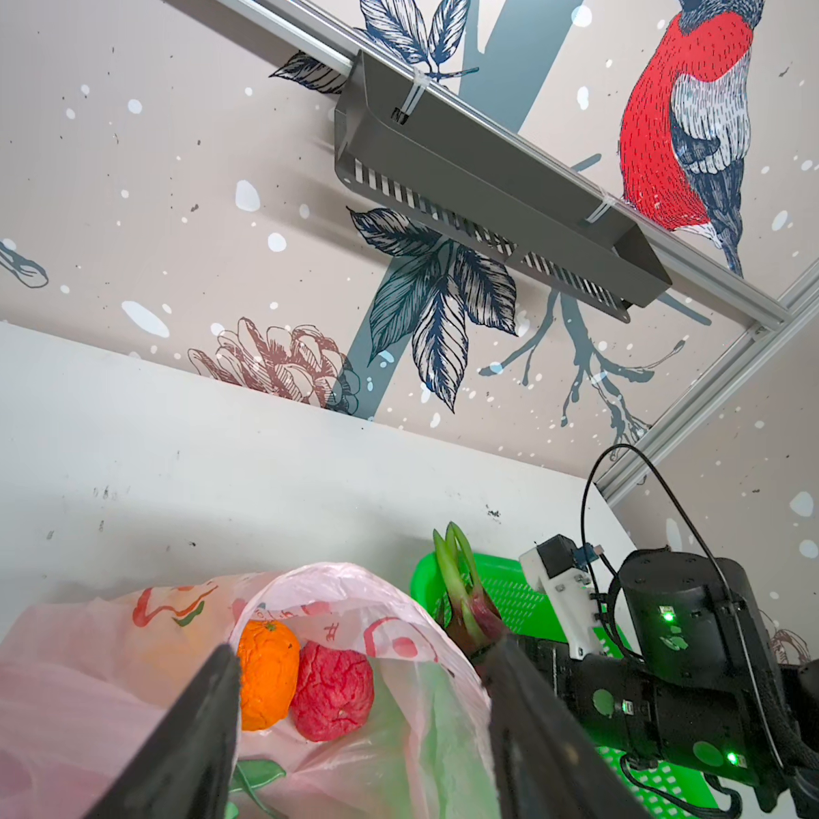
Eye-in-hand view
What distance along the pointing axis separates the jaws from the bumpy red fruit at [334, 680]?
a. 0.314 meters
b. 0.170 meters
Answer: b.
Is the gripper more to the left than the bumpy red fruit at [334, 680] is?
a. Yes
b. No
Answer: b.
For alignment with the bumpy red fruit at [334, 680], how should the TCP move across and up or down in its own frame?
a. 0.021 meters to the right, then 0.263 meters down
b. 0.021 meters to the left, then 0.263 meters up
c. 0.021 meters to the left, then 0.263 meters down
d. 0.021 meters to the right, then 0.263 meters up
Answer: c.
